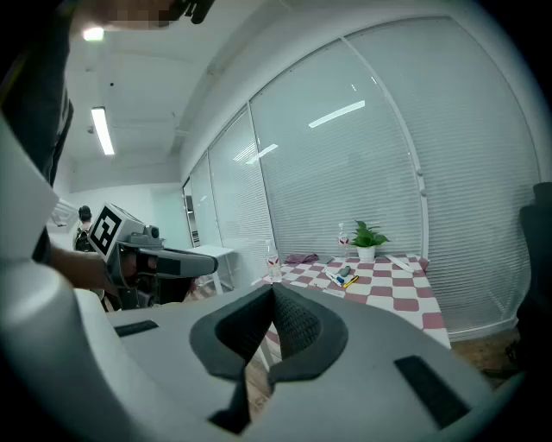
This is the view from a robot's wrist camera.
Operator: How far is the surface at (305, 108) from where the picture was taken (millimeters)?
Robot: 819mm
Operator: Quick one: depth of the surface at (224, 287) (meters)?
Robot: 2.057m
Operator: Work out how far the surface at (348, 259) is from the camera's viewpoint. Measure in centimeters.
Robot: 72.9cm
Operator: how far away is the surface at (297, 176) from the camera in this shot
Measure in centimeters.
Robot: 97.3cm
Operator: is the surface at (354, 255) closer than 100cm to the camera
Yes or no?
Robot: Yes
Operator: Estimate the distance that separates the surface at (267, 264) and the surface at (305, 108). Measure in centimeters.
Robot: 114.0cm
